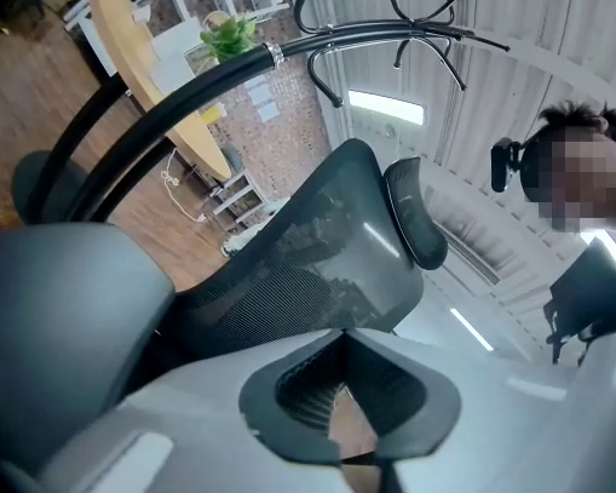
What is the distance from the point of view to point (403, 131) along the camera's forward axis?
1.962 metres

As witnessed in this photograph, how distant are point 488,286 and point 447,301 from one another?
1.472 metres

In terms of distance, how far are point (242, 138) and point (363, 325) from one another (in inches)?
106.60

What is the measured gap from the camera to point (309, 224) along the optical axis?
0.981 ft

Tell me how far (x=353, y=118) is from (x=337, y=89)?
60.3cm

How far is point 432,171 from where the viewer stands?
1.871 meters

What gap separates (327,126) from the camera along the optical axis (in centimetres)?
261.6

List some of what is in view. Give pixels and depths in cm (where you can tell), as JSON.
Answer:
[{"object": "mesh backrest", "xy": [311, 262]}, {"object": "headrest", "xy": [418, 213], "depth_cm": 43.1}, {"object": "coat rack", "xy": [413, 24]}]

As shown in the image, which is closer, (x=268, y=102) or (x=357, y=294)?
(x=357, y=294)

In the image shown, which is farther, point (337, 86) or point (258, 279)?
point (337, 86)

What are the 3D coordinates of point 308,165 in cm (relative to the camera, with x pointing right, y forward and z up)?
(-2.7, 300.8, 140.8)

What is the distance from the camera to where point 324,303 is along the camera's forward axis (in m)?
0.339

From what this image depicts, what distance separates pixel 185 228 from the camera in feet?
4.897

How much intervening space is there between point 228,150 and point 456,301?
4.540m

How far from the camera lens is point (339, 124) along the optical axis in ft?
8.152

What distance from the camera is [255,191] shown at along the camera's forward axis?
99.22 inches

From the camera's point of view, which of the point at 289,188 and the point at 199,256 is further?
the point at 289,188

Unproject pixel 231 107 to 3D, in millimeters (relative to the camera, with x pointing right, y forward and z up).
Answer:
(-1032, 1925, 1732)
